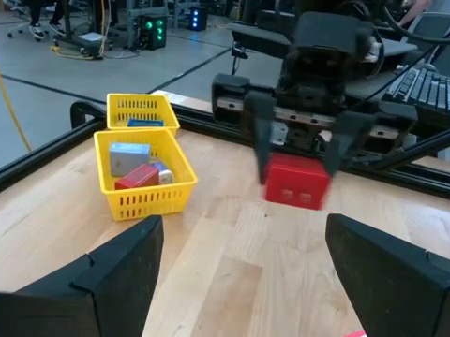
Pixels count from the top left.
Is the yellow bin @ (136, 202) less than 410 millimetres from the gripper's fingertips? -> Yes
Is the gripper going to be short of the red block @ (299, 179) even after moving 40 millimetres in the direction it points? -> Yes
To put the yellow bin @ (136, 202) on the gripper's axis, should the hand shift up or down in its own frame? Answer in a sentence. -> To aim directly at the yellow bin @ (136, 202), the end effector must shift, in its own frame, down.
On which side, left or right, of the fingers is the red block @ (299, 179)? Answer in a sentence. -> To center on the red block @ (299, 179), the arm must translate right.
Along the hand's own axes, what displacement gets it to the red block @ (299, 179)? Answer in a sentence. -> The hand-frame displacement from the fingertips to the red block @ (299, 179) is 49 millimetres right, 23 millimetres down and 105 millimetres forward.
